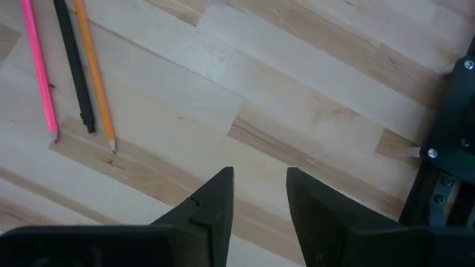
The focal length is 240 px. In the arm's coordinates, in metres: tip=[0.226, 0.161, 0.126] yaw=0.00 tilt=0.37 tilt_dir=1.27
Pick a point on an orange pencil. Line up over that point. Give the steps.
Orange pencil: pixel (101, 107)
Spot straight below the gripper: (232, 151)
Error right in the picture ~ -0.132 m
Error up in the picture ~ 0.046 m
Picture right, in the arm's axes = (cos(yaw), sin(yaw)) = (cos(0.00), sin(0.00)) = (1.000, 0.000)
Picture up, in the arm's axes = (-sin(yaw), cos(yaw)) = (0.000, 1.000)
Move = error right * picture right + error up * picture up = -0.132 * (1.000, 0.000) + 0.046 * (0.000, 1.000) = (-0.132, 0.046) m
New position = tip + move = (0.226, 0.161) + (-0.132, 0.046) = (0.094, 0.207) m
Distance to move = sqrt((-0.132)**2 + 0.046**2) = 0.140 m
Already lined up (within 0.02 m)? 0.140 >= 0.02, so no
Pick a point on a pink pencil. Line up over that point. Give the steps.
Pink pencil: pixel (48, 107)
Spot straight below the gripper: (232, 151)
Error right in the picture ~ -0.181 m
Error up in the picture ~ 0.046 m
Picture right, in the arm's axes = (cos(yaw), sin(yaw)) = (cos(0.00), sin(0.00)) = (1.000, 0.000)
Picture up, in the arm's axes = (-sin(yaw), cos(yaw)) = (0.000, 1.000)
Move = error right * picture right + error up * picture up = -0.181 * (1.000, 0.000) + 0.046 * (0.000, 1.000) = (-0.181, 0.046) m
New position = tip + move = (0.226, 0.161) + (-0.181, 0.046) = (0.045, 0.207) m
Distance to move = sqrt((-0.181)**2 + 0.046**2) = 0.187 m
Already lined up (within 0.02 m)? 0.187 >= 0.02, so no
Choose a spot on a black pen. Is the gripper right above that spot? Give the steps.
Black pen: pixel (78, 77)
Spot straight below the gripper: (232, 151)
Error right in the picture ~ -0.154 m
Error up in the picture ~ 0.076 m
Picture right, in the arm's axes = (cos(yaw), sin(yaw)) = (cos(0.00), sin(0.00)) = (1.000, 0.000)
Picture up, in the arm's axes = (-sin(yaw), cos(yaw)) = (0.000, 1.000)
Move = error right * picture right + error up * picture up = -0.154 * (1.000, 0.000) + 0.076 * (0.000, 1.000) = (-0.154, 0.076) m
New position = tip + move = (0.226, 0.161) + (-0.154, 0.076) = (0.072, 0.237) m
Distance to move = sqrt((-0.154)**2 + 0.076**2) = 0.172 m
Lined up (within 0.02 m)? 0.172 >= 0.02, so no
